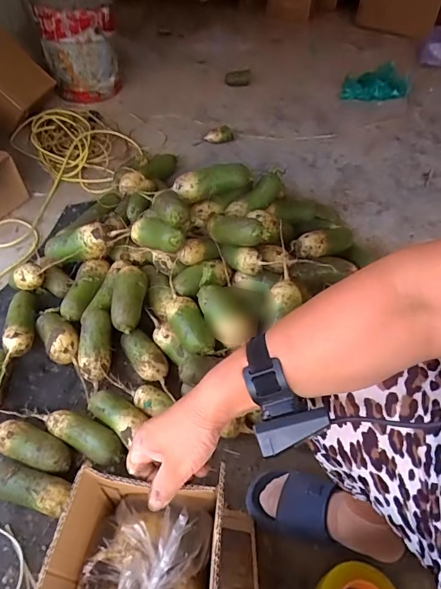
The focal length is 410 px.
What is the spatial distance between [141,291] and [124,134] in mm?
658

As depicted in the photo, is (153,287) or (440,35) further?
(440,35)

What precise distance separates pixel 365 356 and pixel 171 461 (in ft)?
0.647

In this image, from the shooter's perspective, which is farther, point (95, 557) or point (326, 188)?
point (326, 188)

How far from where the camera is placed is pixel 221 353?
785 millimetres

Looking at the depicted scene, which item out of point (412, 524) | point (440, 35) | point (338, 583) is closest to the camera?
point (412, 524)

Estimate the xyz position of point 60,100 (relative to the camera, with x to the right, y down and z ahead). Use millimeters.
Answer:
(-522, -635, 1352)

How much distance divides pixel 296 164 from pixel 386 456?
0.966m

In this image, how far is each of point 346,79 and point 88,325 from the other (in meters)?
1.037

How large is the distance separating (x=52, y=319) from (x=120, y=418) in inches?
11.25

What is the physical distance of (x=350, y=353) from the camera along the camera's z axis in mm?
342

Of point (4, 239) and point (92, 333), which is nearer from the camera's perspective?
point (92, 333)

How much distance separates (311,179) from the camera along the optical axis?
1202 mm

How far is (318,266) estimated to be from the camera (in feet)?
2.797

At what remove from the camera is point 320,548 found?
0.670 m

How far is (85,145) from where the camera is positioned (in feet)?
4.016

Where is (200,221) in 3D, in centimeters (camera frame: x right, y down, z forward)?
(-4.3, -15.9, 89.8)

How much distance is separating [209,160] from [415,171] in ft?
1.910

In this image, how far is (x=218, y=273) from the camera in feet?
2.865

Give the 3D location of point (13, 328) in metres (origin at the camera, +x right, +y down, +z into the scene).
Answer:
(-0.417, 0.069, 0.817)

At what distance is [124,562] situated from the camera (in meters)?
0.428

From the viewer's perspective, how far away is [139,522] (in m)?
0.444

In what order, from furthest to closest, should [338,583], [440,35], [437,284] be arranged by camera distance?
[440,35] > [338,583] > [437,284]
